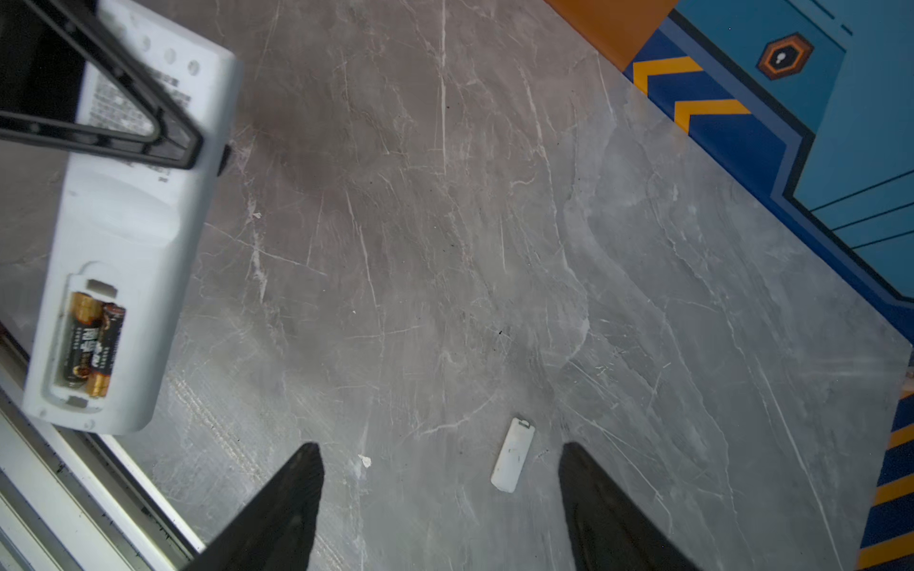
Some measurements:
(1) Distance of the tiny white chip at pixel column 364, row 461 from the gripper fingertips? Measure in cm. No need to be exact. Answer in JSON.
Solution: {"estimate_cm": 23}
